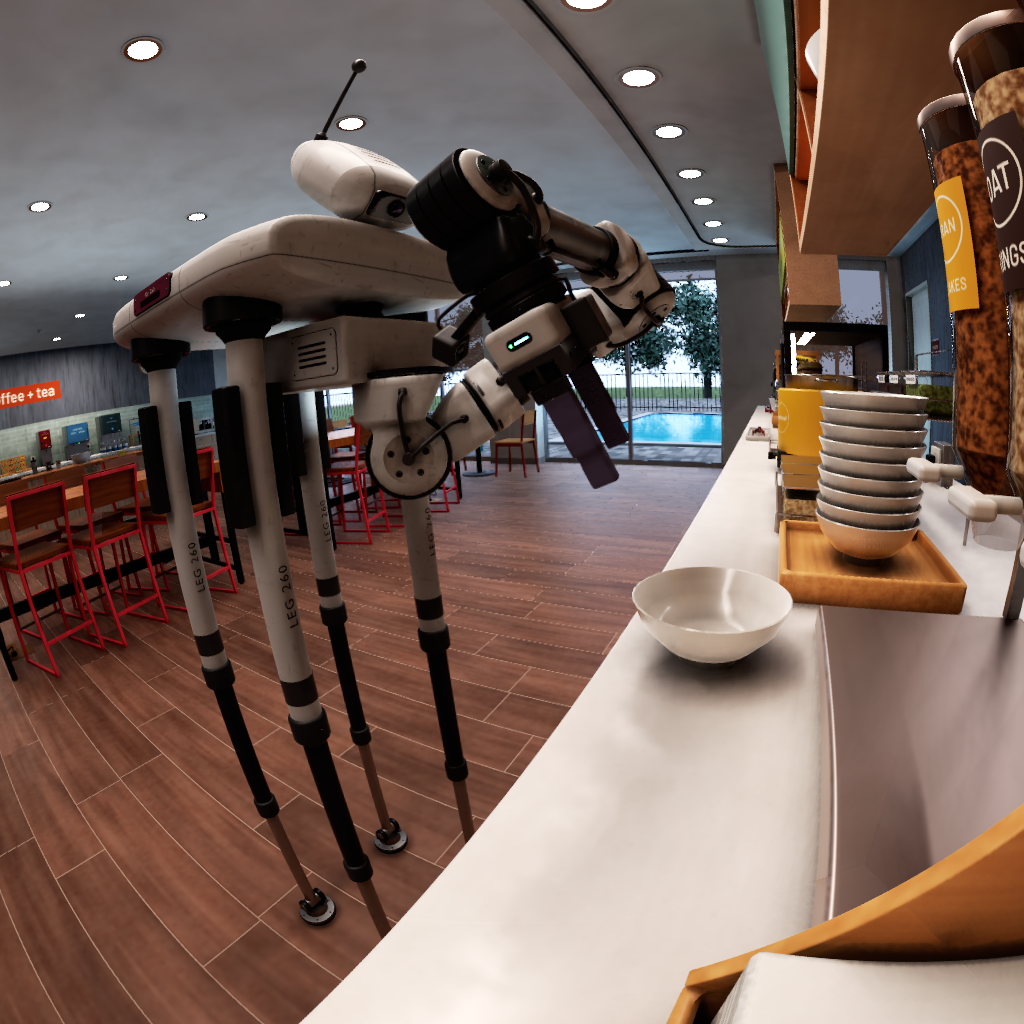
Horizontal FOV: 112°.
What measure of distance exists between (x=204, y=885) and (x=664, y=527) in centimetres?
385.4

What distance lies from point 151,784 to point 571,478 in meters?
5.598

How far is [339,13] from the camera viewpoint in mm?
1285

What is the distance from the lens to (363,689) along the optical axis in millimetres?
2063

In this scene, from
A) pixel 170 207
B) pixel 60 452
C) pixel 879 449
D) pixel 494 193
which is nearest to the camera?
pixel 494 193

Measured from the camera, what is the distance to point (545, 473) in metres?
6.851

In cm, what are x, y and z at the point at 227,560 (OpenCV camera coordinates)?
(-188.9, 32.2, 310.9)

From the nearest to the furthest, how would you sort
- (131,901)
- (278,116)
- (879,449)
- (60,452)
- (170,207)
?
(879,449) → (131,901) → (278,116) → (170,207) → (60,452)

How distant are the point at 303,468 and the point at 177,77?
7.074 feet

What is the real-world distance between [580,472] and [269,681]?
5.238 meters

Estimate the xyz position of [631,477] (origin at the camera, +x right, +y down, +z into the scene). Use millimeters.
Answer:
(1459, -421, 6258)

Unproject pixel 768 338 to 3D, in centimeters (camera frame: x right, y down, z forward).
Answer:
(315.1, -213.1, 564.8)

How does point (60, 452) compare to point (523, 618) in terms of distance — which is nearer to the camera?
point (523, 618)

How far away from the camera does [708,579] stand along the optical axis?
0.531 meters

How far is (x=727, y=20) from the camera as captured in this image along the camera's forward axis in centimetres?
118.0

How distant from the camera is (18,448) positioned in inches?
220.58

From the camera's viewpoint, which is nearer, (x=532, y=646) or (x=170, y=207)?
(x=532, y=646)

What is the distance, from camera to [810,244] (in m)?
1.371

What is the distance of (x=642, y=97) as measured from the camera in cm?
186.1

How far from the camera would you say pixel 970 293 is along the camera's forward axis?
0.881 feet

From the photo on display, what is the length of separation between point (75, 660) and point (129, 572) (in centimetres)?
80.6

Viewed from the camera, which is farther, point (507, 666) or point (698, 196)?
point (698, 196)

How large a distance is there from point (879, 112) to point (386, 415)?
915 millimetres
